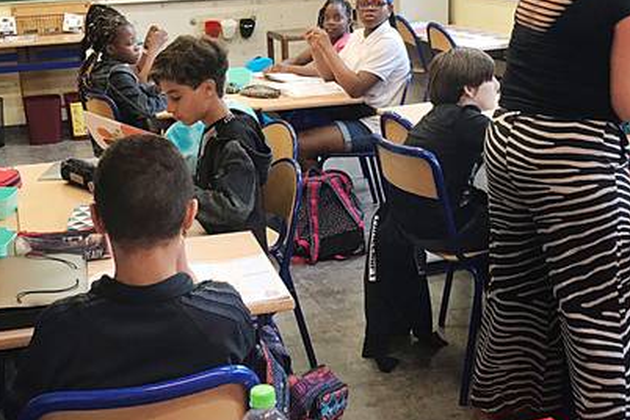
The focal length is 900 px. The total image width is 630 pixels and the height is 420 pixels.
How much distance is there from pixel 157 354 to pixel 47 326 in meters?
0.20

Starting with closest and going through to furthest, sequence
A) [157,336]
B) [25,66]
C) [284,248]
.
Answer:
[157,336] → [284,248] → [25,66]

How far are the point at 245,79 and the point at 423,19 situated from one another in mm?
2795

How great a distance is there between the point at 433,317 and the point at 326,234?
2.62 feet

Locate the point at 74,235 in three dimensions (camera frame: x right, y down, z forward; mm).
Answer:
(-608, 65, 2261)

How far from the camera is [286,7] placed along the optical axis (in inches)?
307

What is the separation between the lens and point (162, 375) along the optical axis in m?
1.51

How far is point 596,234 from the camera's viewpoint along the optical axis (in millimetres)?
2169

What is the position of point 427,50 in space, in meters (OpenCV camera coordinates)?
(0.74, -1.05, 5.89)

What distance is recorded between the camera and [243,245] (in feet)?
7.68

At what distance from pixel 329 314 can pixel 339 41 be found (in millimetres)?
2064

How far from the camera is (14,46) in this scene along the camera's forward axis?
6.61 metres

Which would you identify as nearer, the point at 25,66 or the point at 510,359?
the point at 510,359

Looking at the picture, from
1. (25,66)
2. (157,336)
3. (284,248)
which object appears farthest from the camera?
(25,66)

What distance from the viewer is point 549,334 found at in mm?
2613

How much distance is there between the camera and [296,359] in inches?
129

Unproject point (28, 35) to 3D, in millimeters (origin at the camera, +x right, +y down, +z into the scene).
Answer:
(-2213, -1352, 6858)

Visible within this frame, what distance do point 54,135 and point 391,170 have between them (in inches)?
184

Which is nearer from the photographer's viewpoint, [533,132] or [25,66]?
[533,132]

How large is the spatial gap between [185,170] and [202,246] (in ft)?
2.16

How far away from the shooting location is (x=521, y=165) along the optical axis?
222 centimetres

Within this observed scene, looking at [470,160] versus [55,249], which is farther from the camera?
[470,160]

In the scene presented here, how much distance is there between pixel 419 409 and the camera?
9.50 feet
